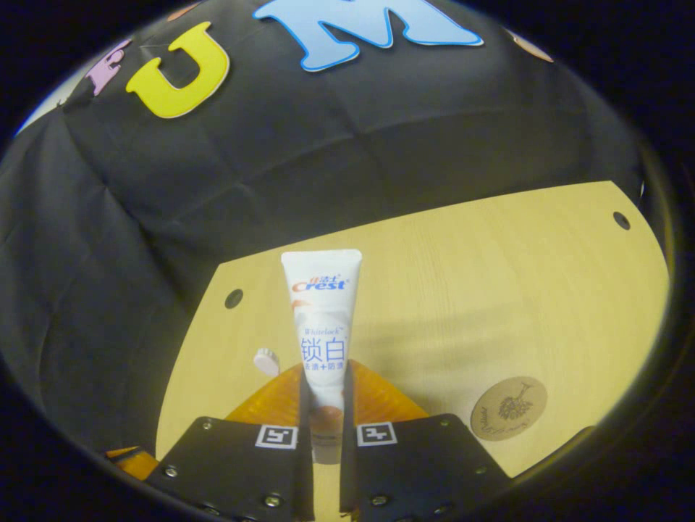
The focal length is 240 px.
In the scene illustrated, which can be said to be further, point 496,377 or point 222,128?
point 222,128

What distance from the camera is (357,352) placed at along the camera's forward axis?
28.8cm

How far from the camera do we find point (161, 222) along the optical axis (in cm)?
62.9

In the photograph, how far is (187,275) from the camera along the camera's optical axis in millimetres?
742

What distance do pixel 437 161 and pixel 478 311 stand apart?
0.366m

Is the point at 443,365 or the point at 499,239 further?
the point at 499,239

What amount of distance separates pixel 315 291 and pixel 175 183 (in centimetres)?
71.7

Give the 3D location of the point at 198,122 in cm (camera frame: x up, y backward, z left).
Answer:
(40.4, -40.7, 34.4)

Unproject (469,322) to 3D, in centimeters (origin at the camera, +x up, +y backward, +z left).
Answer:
(-8.0, -25.8, -15.3)

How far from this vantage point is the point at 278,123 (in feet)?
1.392

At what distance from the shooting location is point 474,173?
0.452 metres

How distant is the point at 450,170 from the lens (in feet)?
1.515

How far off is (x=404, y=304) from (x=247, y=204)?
0.514 meters

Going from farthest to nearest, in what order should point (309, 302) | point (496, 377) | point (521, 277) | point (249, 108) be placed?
point (249, 108), point (521, 277), point (496, 377), point (309, 302)

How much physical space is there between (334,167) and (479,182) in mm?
333

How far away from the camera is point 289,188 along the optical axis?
556 millimetres

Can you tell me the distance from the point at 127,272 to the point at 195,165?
1.884ft

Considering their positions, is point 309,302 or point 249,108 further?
point 249,108

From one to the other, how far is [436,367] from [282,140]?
54.9 cm

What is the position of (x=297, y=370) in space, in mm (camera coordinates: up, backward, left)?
(-73, -124, 28)

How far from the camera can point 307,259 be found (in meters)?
0.115

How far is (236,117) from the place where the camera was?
1.334ft

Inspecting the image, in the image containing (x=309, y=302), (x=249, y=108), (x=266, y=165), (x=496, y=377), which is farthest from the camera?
(x=266, y=165)
